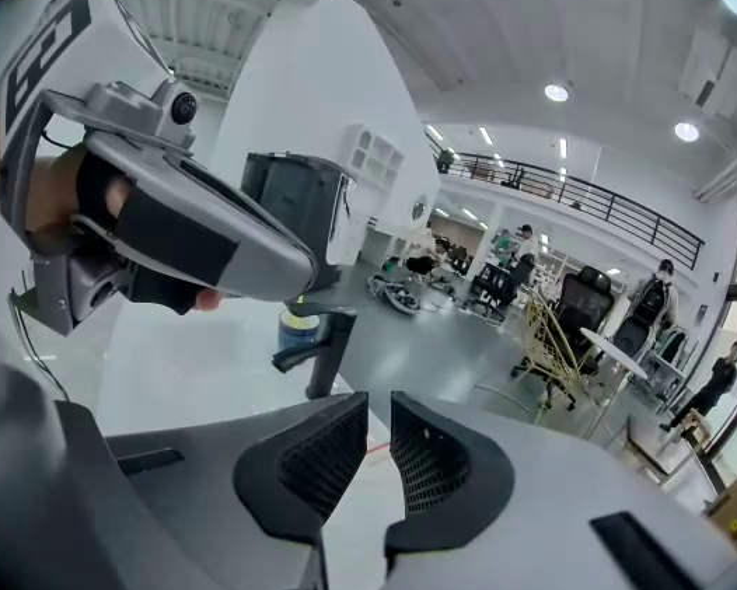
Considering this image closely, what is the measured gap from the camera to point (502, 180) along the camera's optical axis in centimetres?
450.7

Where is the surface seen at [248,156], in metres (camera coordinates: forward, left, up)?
(1.540, 1.066, 1.223)

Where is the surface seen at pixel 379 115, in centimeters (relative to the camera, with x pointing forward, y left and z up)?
(236.5, -13.0, 243.2)

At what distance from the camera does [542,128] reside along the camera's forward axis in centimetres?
332.2

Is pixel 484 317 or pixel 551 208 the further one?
pixel 551 208

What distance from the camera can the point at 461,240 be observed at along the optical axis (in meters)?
6.924

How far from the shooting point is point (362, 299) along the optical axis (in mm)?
1973

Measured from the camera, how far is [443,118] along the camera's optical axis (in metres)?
4.924

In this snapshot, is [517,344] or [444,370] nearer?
[444,370]

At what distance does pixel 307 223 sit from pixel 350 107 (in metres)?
1.916

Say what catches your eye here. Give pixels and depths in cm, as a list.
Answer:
- black faucet (324, 342): 28.9 cm

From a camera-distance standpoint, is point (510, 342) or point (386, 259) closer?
point (510, 342)

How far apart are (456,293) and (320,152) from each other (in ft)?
9.294

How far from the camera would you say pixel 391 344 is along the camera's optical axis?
56.88 inches

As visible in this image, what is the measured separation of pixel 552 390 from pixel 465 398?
98.4cm

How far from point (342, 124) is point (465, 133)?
5.654 m

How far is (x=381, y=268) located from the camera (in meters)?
3.268

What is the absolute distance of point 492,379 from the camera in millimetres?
1372
